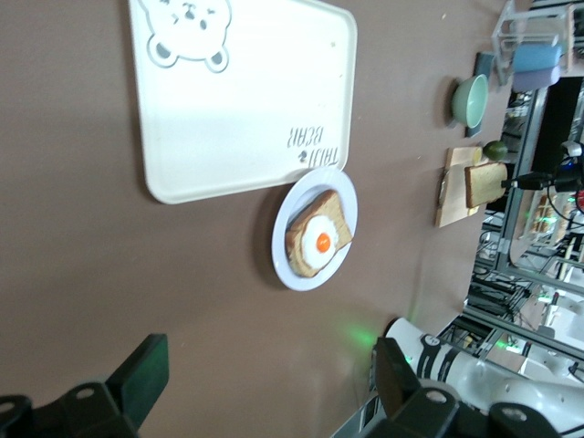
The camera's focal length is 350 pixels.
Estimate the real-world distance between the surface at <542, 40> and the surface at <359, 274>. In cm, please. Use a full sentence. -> The surface at <359, 274> lies at a distance from the surface at <542, 40> of about 88.8 cm.
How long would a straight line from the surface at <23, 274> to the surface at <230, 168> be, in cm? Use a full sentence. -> The segment joining the surface at <23, 274> and the surface at <230, 168> has a length of 26.2 cm.
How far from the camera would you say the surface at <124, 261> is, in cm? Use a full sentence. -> The camera sees the surface at <124, 261> at a depth of 41.5 cm.
